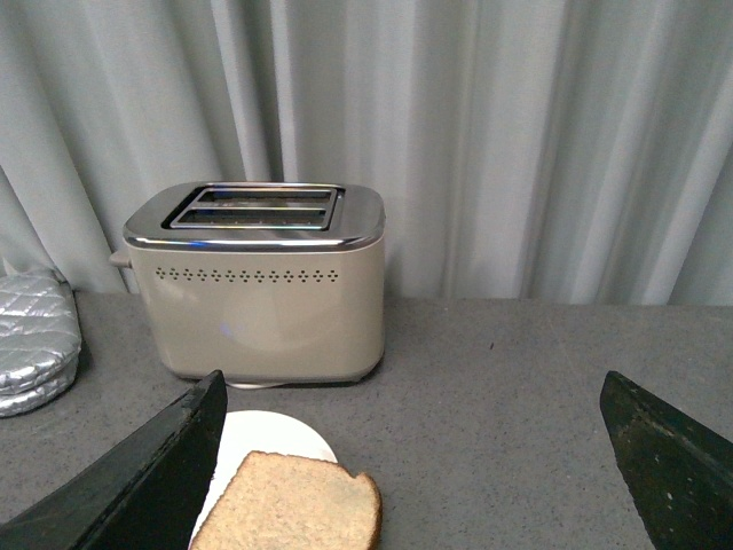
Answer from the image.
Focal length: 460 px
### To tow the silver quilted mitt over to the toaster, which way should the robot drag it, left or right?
right

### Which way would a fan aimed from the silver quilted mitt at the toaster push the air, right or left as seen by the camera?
right

